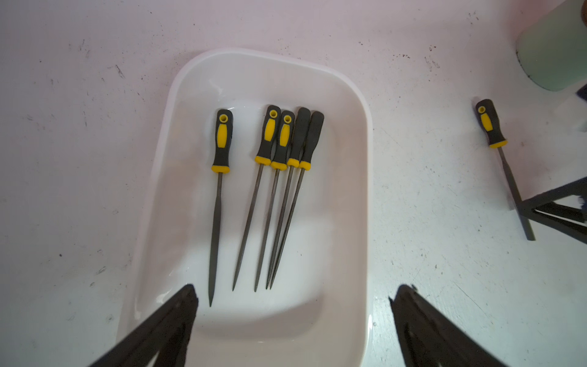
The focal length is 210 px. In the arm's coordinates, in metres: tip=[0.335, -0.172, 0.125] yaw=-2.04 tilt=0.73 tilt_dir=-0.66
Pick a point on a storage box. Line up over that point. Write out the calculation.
Storage box: at (366, 190)
Where the gripper would land: (275, 264)
Gap right in the image ≈ 0.071 m
Gap up in the image ≈ 0.059 m
Image right, in the arm's axes = (cos(yaw), sin(yaw)) = (cos(-2.04), sin(-2.04)) = (-0.452, -0.892)
Image up, in the arm's axes = (-sin(yaw), cos(yaw)) = (0.892, -0.452)
Move = gap right * image right + gap up * image up = 0.071 * (-0.452, -0.892) + 0.059 * (0.892, -0.452) = (0.021, -0.090) m
Target = tip + move = (0.335, -0.172) + (0.021, -0.090) = (0.356, -0.262) m
Distance to move = sqrt(0.021^2 + (-0.090)^2) = 0.092 m
Lined up before the move (within 0.02 m)? 0.092 >= 0.02, so no
